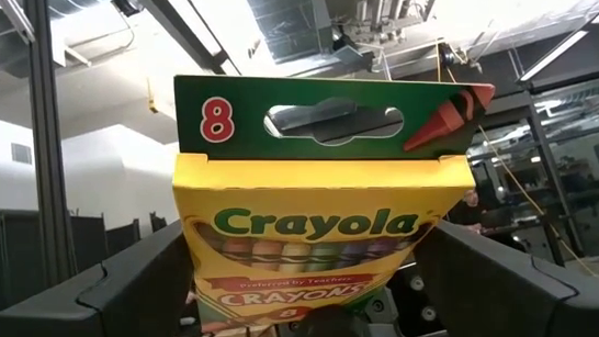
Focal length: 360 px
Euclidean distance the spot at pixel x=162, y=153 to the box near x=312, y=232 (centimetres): 465
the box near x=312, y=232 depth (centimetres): 9
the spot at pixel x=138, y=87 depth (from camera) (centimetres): 328
